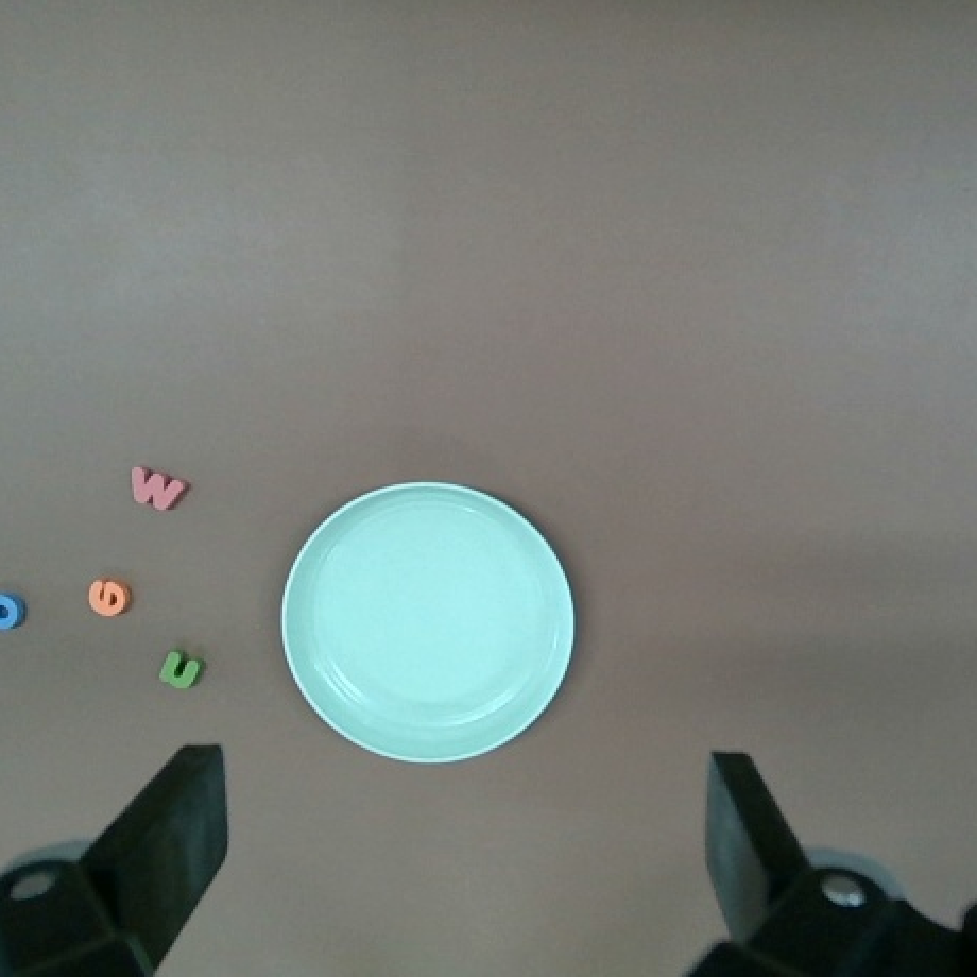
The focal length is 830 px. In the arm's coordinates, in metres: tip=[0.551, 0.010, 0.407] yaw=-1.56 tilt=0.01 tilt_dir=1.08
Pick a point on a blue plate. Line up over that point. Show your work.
Blue plate: pixel (425, 606)
Going straight down, the gripper lands at: (514, 492)
Error right in the picture: about -0.063 m
Error up in the picture: about -0.079 m
Picture right, in the arm's axes = (cos(yaw), sin(yaw)) = (cos(-1.56), sin(-1.56)) = (0.011, -1.000)
Picture up, in the arm's axes = (-sin(yaw), cos(yaw)) = (1.000, 0.011)
Move = error right * picture right + error up * picture up = -0.063 * (0.011, -1.000) + (-0.079) * (1.000, 0.011) = (-0.080, 0.062) m
New position = tip + move = (0.551, 0.010) + (-0.080, 0.062) = (0.471, 0.072) m
Length of the move = sqrt((-0.080)^2 + 0.062^2) = 0.101 m
Lined up already (within 0.02 m)? 0.101 >= 0.02, so no
